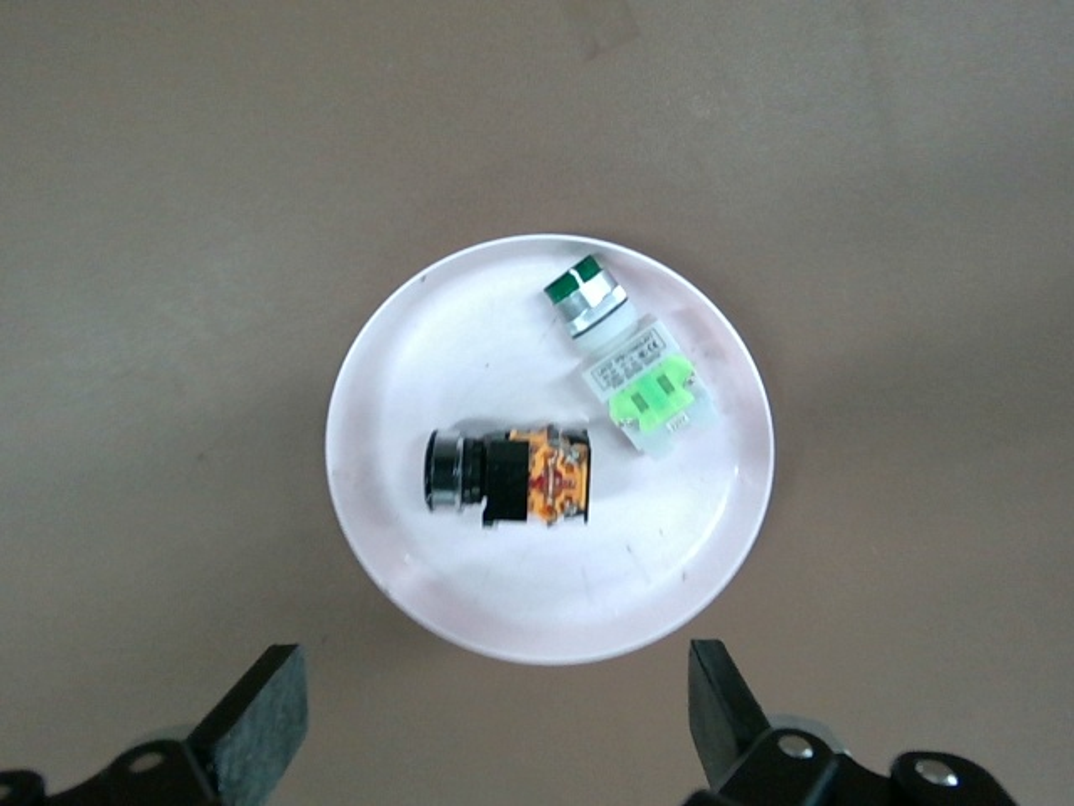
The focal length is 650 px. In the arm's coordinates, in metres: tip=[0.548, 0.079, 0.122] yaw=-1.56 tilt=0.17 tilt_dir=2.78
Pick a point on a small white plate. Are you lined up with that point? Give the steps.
Small white plate: pixel (467, 345)
Spot straight below the gripper: (531, 504)
Offset right in the picture ≈ -0.028 m
Offset up in the picture ≈ 0.061 m
Picture right, in the arm's axes = (cos(yaw), sin(yaw)) = (cos(-1.56), sin(-1.56)) = (0.011, -1.000)
Picture up, in the arm's axes = (-sin(yaw), cos(yaw)) = (1.000, 0.011)
Move = offset right × picture right + offset up × picture up = -0.028 × (0.011, -1.000) + 0.061 × (1.000, 0.011) = (0.061, 0.029) m
New position = tip + move = (0.548, 0.079) + (0.061, 0.029) = (0.609, 0.108) m
Distance to move = √(0.061² + 0.029²) = 0.068 m
Lined up (within 0.02 m)? 0.068 ≥ 0.02, so no
